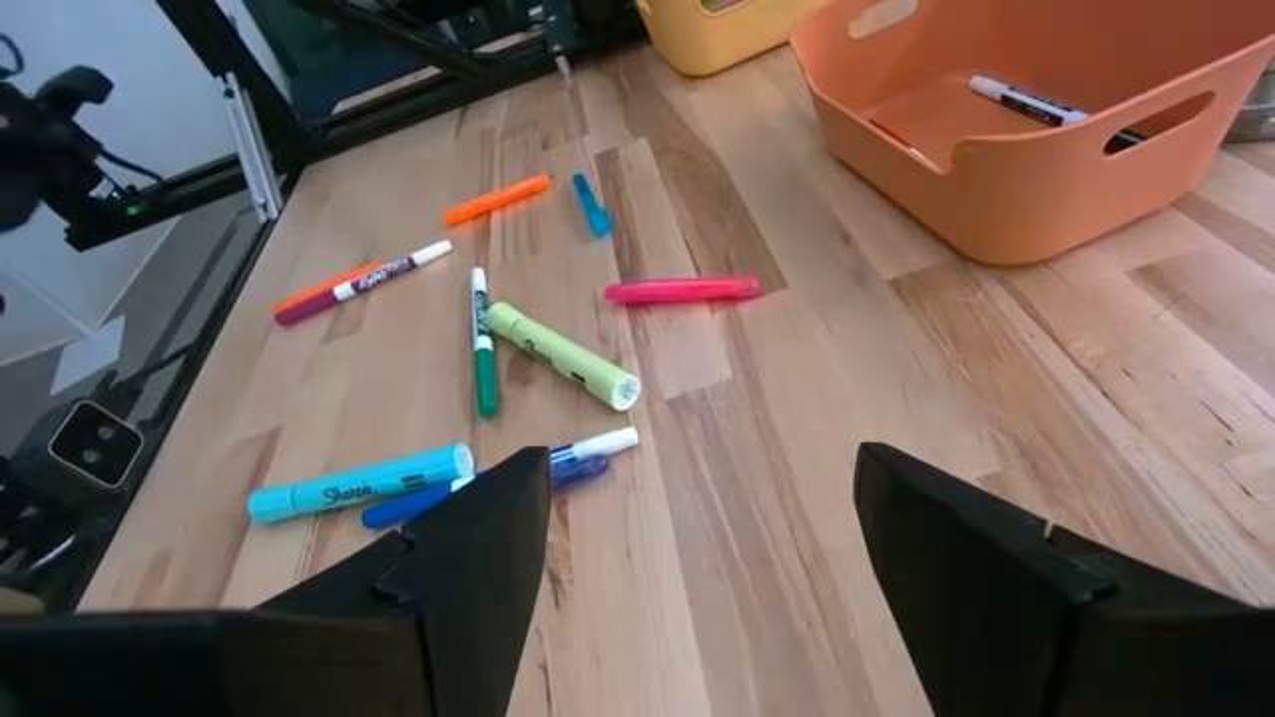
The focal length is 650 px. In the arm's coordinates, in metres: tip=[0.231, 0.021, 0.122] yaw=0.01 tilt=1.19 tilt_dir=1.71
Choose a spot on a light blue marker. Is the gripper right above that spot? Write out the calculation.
Light blue marker: at (395, 477)
Where the gripper would land: below the image
Error right in the image ≈ -0.180 m
Error up in the image ≈ 0.122 m
Image right, in the arm's axes = (cos(yaw), sin(yaw)) = (cos(0.01), sin(0.01)) = (1.000, 0.010)
Image up, in the arm's axes = (-sin(yaw), cos(yaw)) = (-0.010, 1.000)
Move = error right × image right + error up × image up = -0.180 × (1.000, 0.010) + 0.122 × (-0.010, 1.000) = (-0.181, 0.120) m
Target = tip + move = (0.231, 0.021) + (-0.181, 0.120) = (0.050, 0.141) m
Length of the move = √((-0.181)² + 0.120²) = 0.217 m
Lined up (within 0.02 m)? 0.217 ≥ 0.02, so no
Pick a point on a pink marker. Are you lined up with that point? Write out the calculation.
Pink marker: at (724, 287)
Where the gripper would land: below the image
Error right in the image ≈ -0.011 m
Error up in the image ≈ 0.213 m
Image right, in the arm's axes = (cos(yaw), sin(yaw)) = (cos(0.01), sin(0.01)) = (1.000, 0.010)
Image up, in the arm's axes = (-sin(yaw), cos(yaw)) = (-0.010, 1.000)
Move = error right × image right + error up × image up = -0.011 × (1.000, 0.010) + 0.213 × (-0.010, 1.000) = (-0.013, 0.213) m
Target = tip + move = (0.231, 0.021) + (-0.013, 0.213) = (0.218, 0.234) m
Length of the move = √((-0.013)² + 0.213²) = 0.213 m
Lined up (within 0.02 m)? 0.213 ≥ 0.02, so no
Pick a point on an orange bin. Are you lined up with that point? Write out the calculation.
Orange bin: at (1020, 188)
Where the gripper would land: below the image
Error right in the image ≈ 0.121 m
Error up in the image ≈ 0.172 m
Image right, in the arm's axes = (cos(yaw), sin(yaw)) = (cos(0.01), sin(0.01)) = (1.000, 0.010)
Image up, in the arm's axes = (-sin(yaw), cos(yaw)) = (-0.010, 1.000)
Move = error right × image right + error up × image up = 0.121 × (1.000, 0.010) + 0.172 × (-0.010, 1.000) = (0.119, 0.173) m
Target = tip + move = (0.231, 0.021) + (0.119, 0.173) = (0.350, 0.194) m
Length of the move = √(0.119² + 0.173²) = 0.210 m
Lined up (within 0.02 m)? 0.210 ≥ 0.02, so no
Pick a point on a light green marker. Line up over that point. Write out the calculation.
Light green marker: at (608, 381)
Where the gripper would land: below the image
Error right in the image ≈ -0.071 m
Error up in the image ≈ 0.154 m
Image right, in the arm's axes = (cos(yaw), sin(yaw)) = (cos(0.01), sin(0.01)) = (1.000, 0.010)
Image up, in the arm's axes = (-sin(yaw), cos(yaw)) = (-0.010, 1.000)
Move = error right × image right + error up × image up = -0.071 × (1.000, 0.010) + 0.154 × (-0.010, 1.000) = (-0.073, 0.153) m
Target = tip + move = (0.231, 0.021) + (-0.073, 0.153) = (0.158, 0.174) m
Length of the move = √((-0.073)² + 0.153²) = 0.170 m
Lined up to begin with (within 0.02 m)? 0.170 ≥ 0.02, so no
